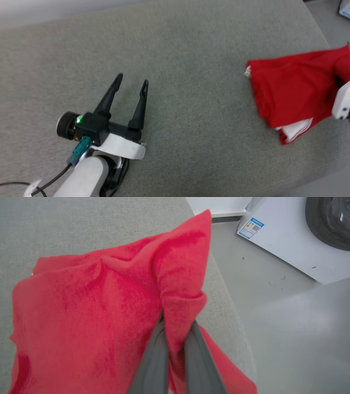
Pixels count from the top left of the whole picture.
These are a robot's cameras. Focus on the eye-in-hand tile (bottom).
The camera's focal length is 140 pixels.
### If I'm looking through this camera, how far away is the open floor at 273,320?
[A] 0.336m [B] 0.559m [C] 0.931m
[B]

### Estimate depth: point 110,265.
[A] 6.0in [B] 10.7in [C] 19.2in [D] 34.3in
[A]

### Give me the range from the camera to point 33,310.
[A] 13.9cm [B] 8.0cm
[A]

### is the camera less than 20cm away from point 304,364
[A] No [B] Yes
[A]

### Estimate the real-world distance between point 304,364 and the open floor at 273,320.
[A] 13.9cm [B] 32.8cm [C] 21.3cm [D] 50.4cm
[C]

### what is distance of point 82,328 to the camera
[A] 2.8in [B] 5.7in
[B]

